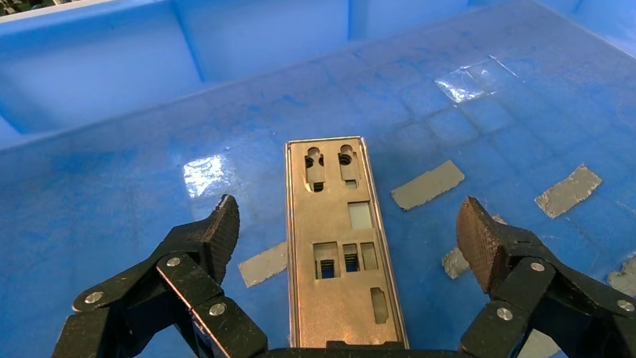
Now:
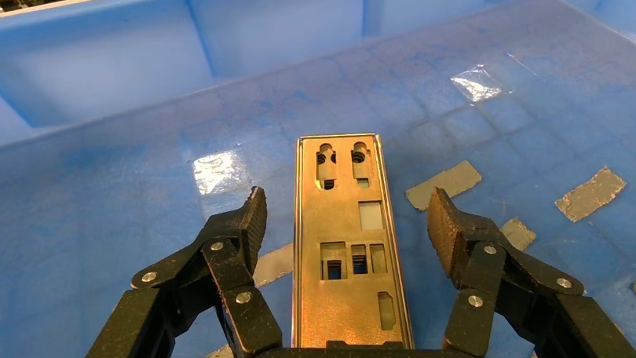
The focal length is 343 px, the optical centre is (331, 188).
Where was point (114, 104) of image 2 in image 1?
[103, 110]
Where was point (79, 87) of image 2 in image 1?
[68, 94]
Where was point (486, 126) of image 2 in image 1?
[469, 126]
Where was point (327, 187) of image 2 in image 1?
[316, 189]
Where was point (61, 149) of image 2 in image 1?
[50, 155]
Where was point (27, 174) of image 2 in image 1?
[16, 181]
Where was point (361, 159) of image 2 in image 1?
[348, 161]
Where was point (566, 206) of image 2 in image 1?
[545, 203]
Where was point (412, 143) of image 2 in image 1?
[397, 144]
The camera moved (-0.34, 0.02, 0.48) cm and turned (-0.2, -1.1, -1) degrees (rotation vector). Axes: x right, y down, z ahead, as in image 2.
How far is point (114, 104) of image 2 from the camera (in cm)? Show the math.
Match in image 1: (103, 110)
Lens distortion: small
Without the rotation = (103, 110) rotated by (0.2, 1.1, 1) degrees = (114, 106)
Shift in y = 106 − 104 = 2 px, too small to triangulate
Depth by eye ≈ 23.2 cm
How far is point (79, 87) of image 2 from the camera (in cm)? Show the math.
Match in image 1: (68, 94)
Lens distortion: small
Without the rotation = (68, 94) rotated by (0.2, 1.1, 1) degrees = (80, 90)
Shift in y = 90 − 87 = 3 px, too small to triangulate
Depth by eye ≈ 21.6 cm
